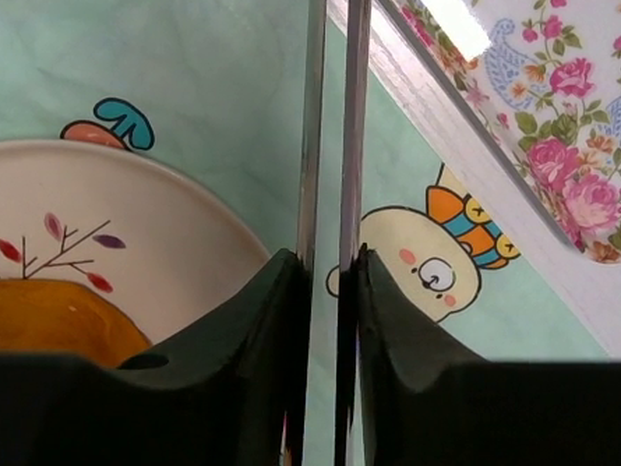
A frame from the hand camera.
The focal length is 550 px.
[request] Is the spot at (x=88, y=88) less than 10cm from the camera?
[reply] No.
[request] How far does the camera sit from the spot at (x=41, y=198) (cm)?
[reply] 23.8cm.
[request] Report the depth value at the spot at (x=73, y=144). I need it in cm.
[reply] 22.7cm.
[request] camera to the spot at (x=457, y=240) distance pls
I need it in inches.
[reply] 10.2in.
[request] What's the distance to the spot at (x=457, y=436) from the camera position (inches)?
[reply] 1.4in.
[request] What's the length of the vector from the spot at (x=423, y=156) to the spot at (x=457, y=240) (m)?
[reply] 0.046m.
